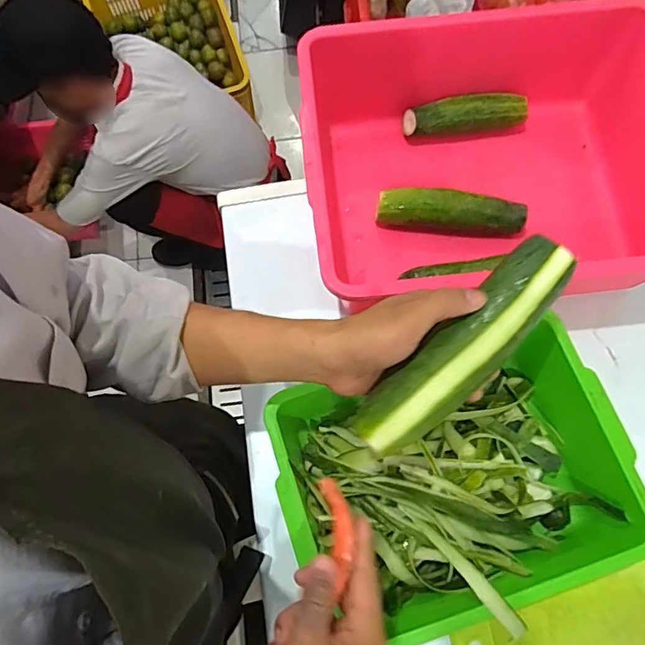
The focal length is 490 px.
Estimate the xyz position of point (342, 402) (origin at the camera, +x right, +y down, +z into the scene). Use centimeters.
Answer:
(2.2, 8.7, 52.1)

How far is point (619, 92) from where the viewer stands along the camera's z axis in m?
0.589

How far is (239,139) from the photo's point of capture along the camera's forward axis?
1.263 meters

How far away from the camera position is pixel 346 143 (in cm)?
64.8

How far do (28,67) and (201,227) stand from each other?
1.624ft

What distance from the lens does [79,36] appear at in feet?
3.573

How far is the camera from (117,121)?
110.7 centimetres

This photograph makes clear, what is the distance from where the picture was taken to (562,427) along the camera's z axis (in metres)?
0.491

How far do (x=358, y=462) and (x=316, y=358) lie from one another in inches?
6.63

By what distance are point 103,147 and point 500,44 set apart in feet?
2.885

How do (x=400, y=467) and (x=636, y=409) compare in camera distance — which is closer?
(x=400, y=467)

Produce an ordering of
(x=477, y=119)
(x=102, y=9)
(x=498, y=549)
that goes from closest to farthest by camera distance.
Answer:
(x=498, y=549) → (x=477, y=119) → (x=102, y=9)

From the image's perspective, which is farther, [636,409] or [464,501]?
[636,409]

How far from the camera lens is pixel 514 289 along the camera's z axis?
13.59 inches

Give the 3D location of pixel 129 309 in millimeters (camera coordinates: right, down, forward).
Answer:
(-142, -8, 363)

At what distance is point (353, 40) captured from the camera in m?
0.555

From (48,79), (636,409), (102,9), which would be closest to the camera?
(636,409)

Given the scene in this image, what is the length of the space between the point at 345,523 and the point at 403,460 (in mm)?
137

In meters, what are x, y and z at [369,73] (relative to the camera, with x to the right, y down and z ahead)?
(0.056, -0.289, 0.594)

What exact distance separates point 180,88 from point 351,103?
29.79 inches

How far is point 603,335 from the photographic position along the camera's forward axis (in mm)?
566

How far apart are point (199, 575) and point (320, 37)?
53.0cm
